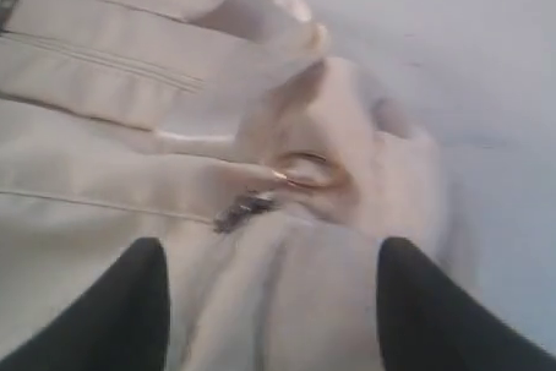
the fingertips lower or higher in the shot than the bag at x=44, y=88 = lower
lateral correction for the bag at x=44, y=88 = left
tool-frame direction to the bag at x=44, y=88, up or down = down
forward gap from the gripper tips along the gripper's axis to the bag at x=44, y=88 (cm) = 22.6
